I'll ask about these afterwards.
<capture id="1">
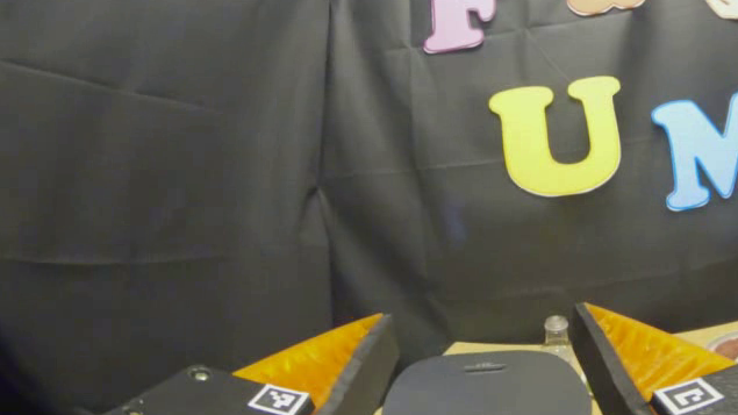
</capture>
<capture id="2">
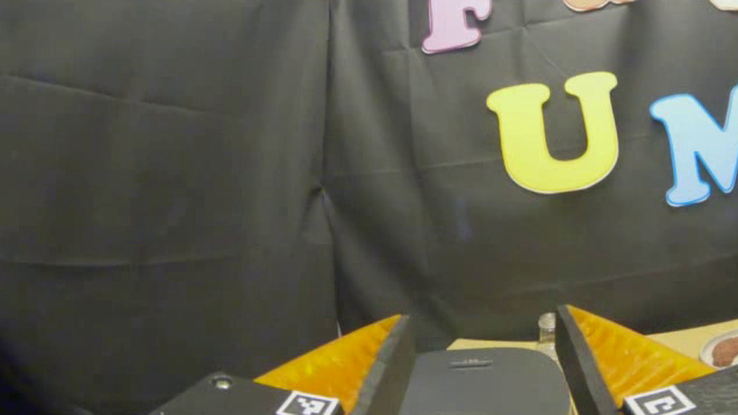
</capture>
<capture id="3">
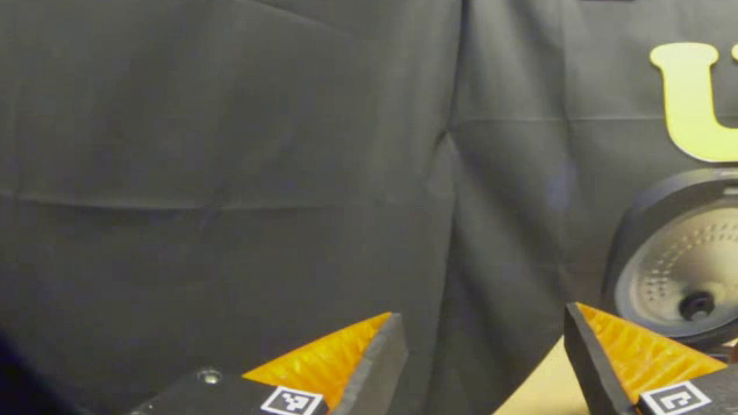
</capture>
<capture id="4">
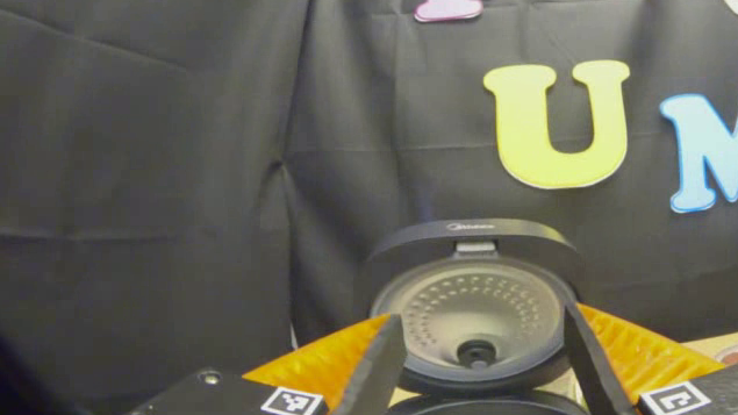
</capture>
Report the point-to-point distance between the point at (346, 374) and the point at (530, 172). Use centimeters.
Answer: About 75.6 centimetres apart.
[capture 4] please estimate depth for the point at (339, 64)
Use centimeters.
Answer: It's roughly 98.5 centimetres from the lens.
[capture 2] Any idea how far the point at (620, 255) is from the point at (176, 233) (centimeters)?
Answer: About 108.4 centimetres apart.
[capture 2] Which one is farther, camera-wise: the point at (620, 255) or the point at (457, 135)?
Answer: The point at (457, 135) is farther.
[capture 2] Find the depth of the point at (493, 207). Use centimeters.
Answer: Its depth is about 94.2 centimetres.
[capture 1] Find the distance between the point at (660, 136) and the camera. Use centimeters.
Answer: Close to 70.8 centimetres.
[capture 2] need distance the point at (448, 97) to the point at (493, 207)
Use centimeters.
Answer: Looks like 38.3 centimetres.
